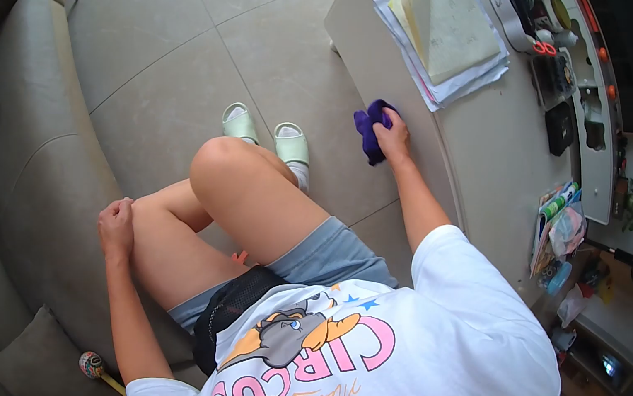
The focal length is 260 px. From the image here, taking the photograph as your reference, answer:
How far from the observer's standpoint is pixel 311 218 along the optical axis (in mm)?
374

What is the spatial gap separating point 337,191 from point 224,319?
1.909ft

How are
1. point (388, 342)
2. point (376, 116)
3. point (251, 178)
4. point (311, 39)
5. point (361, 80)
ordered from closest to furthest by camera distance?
point (388, 342)
point (251, 178)
point (376, 116)
point (361, 80)
point (311, 39)

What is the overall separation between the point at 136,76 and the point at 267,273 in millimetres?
743

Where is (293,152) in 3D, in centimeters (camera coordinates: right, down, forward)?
(-6.3, -12.7, 71.2)

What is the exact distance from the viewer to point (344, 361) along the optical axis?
19.0 centimetres

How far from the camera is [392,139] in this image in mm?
471

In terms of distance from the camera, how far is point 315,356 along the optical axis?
203 millimetres

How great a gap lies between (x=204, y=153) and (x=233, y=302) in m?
0.219

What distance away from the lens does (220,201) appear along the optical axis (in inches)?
12.87

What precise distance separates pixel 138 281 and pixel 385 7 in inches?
24.85

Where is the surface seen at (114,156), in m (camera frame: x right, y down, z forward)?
(-0.665, -0.135, 0.644)

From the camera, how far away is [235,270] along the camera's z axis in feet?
1.515

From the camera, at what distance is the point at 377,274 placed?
0.412 meters

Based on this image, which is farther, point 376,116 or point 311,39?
point 311,39

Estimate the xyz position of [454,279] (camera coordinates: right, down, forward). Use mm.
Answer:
(158, 92, 249)

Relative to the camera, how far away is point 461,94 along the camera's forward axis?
1.316ft

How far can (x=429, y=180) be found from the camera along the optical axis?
1.746ft

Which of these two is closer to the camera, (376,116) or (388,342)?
(388,342)

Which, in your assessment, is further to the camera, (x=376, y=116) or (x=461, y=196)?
(x=376, y=116)

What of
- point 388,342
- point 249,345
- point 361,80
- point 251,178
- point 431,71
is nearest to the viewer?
point 388,342

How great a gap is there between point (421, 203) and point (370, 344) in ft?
0.847

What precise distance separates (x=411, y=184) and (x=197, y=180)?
1.119ft
